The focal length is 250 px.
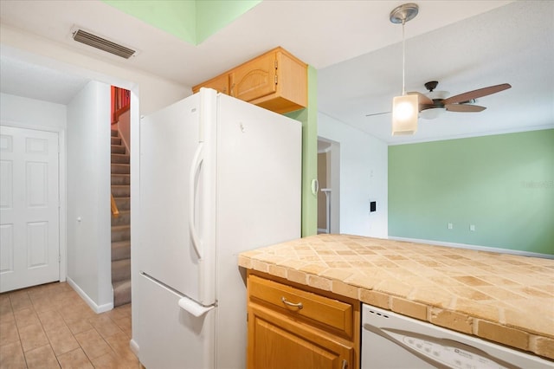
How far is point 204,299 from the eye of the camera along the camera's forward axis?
1.23 metres

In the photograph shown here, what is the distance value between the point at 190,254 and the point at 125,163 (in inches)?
152

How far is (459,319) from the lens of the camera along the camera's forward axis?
28.6 inches

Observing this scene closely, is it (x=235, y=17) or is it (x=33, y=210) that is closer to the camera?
(x=235, y=17)

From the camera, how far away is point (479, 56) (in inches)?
94.1

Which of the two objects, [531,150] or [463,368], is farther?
[531,150]

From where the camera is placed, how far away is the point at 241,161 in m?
1.40

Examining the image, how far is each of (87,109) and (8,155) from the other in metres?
1.32

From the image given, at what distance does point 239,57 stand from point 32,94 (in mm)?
3116

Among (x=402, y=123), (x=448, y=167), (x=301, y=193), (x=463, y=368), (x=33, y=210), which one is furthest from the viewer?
(x=448, y=167)

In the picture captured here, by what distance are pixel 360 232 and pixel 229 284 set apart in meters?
4.59

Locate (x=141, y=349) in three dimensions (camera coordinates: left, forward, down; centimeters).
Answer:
(95, 178, 116)

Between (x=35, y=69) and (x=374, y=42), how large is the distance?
3.19 m

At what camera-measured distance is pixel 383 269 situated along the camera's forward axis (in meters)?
1.07

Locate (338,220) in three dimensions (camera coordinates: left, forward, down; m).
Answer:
(-1.12, 4.60, 0.65)

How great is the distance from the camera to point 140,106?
1930 mm

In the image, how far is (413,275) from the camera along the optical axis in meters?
1.01

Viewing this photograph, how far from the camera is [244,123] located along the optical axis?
142 centimetres

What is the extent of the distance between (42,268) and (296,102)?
4.07 meters

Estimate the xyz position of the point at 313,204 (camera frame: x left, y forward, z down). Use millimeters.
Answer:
(-281, 1940, 155)

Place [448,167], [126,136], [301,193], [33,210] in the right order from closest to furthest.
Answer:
[301,193], [33,210], [126,136], [448,167]

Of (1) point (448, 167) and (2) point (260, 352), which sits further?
(1) point (448, 167)

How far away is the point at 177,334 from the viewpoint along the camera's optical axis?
4.61 ft
